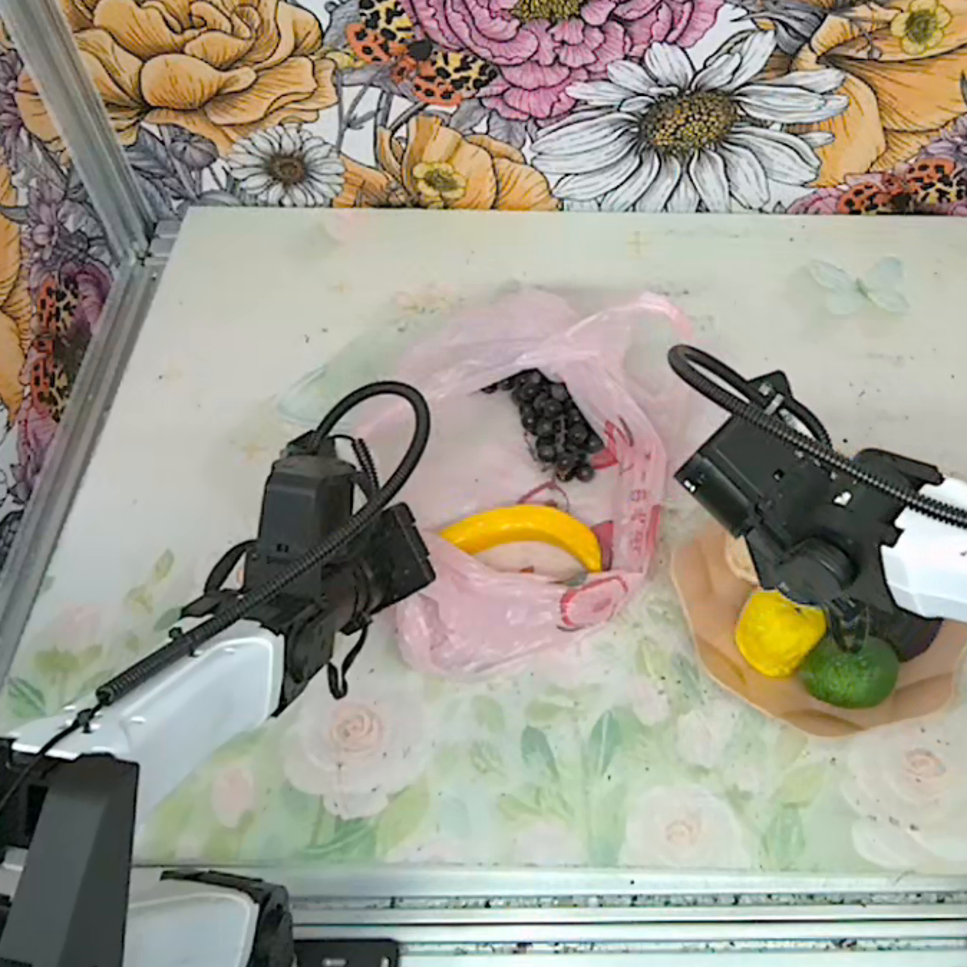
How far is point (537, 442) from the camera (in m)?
1.025
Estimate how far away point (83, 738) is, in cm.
48.3
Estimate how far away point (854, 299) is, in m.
1.190
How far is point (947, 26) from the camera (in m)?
1.086
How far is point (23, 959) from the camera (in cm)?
42.3
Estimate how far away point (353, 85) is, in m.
1.134
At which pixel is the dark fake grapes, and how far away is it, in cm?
(564, 438), 102.0 cm
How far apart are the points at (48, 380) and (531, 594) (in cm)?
57.3
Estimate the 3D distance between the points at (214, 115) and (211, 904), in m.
0.801
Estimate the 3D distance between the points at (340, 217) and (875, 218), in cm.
62.5
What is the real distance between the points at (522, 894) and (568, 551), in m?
0.273
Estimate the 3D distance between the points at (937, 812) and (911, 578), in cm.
36.8
